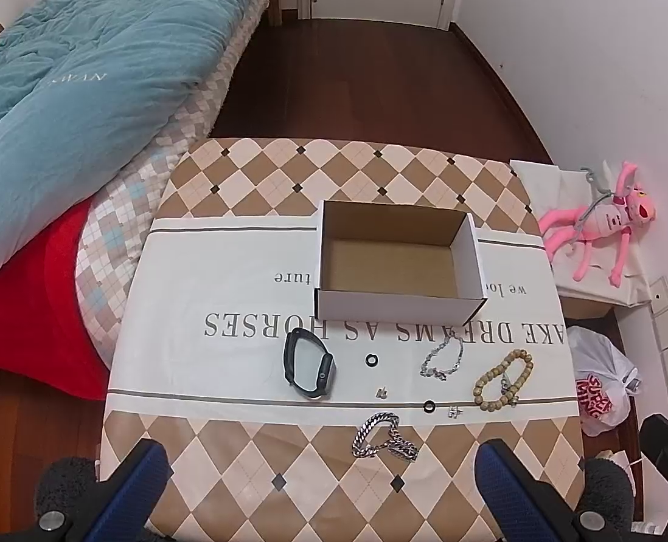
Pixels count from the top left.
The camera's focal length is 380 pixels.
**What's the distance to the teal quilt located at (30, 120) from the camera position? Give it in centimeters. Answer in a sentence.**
From the lens, the teal quilt located at (30, 120) is about 36.2 cm away.

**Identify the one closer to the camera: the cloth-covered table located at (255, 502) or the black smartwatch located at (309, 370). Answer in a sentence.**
The nearer to the camera, of the cloth-covered table located at (255, 502) and the black smartwatch located at (309, 370), is the cloth-covered table.

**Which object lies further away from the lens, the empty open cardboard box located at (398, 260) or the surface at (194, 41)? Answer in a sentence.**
Of the empty open cardboard box located at (398, 260) and the surface at (194, 41), the one sitting further away is the surface at (194, 41).

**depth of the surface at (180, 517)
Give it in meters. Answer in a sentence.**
Measured from the camera, the surface at (180, 517) is 0.294 m away.

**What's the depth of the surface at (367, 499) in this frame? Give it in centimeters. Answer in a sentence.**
From the viewpoint of this photo, the surface at (367, 499) is 31.8 cm away.

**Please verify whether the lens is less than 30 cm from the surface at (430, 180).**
nope

